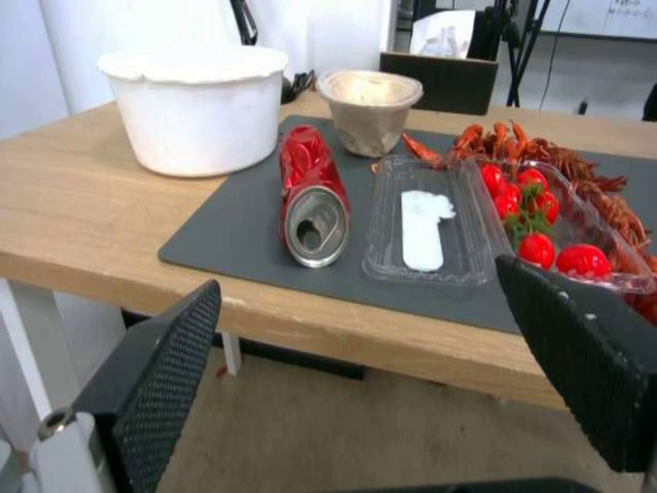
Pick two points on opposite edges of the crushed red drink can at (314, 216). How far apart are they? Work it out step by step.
Actual span ≈ 13.2 cm
Opposite edges: (313, 126), (316, 267)
Span in the image = √((316 − 313)² + (267 − 126)²) = 141 px
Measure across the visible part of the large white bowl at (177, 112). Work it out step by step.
Actual span ≈ 18.6 cm
Opposite edges: (121, 116), (279, 106)
Span in the image = √((279 − 121)² + (116 − 106)²) = 158 px
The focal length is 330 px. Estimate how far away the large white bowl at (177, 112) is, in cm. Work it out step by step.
Distance from the camera = focal length × actual span / span in the image = 330 × 18.6 / 158 = 38.8 cm
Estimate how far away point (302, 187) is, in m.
0.266
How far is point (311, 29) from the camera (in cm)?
75.2
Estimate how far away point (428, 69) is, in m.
0.657
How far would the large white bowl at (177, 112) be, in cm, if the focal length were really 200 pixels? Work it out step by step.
Distance from the camera = focal length × actual span / span in the image = 200 × 18.6 / 158 = 23.5 cm
